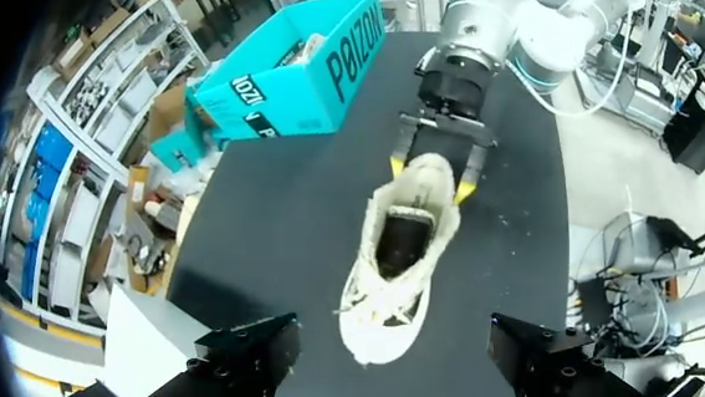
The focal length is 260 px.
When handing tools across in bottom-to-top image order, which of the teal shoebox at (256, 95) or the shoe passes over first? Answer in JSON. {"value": "the shoe"}
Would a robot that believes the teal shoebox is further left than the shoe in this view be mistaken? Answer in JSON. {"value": "no"}
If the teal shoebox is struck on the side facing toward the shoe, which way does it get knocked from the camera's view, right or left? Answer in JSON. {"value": "left"}
